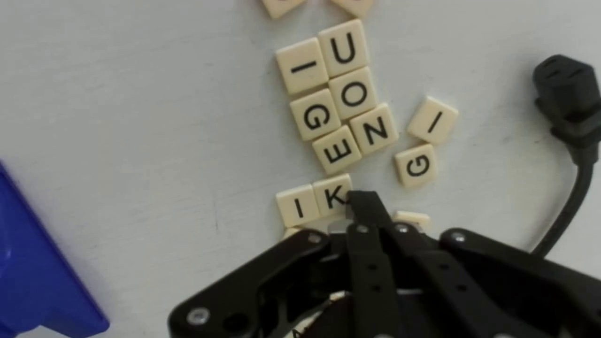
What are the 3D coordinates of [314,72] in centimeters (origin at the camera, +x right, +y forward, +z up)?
(0.5, 14.7, 4.2)

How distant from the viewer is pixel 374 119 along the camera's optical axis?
0.159 meters

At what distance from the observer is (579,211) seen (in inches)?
8.08

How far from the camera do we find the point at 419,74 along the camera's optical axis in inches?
6.15

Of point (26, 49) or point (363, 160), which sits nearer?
point (26, 49)

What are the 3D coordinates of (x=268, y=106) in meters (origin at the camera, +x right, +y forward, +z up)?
(-0.015, 0.152, 0.029)

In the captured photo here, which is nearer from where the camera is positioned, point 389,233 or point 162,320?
point 389,233

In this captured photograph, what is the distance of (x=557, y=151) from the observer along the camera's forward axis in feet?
0.606

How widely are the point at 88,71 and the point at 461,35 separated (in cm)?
15.7

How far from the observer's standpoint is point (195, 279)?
0.186 metres

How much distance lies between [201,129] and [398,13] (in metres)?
0.098

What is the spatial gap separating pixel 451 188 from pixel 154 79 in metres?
0.155

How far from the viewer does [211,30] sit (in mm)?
137

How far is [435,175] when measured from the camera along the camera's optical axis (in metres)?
0.179

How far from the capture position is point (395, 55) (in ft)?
0.495

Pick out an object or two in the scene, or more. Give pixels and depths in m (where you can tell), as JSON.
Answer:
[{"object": "round cable", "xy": [578, 188]}, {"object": "table", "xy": [141, 164], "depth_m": 0.155}]

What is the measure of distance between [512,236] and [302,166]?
0.137m
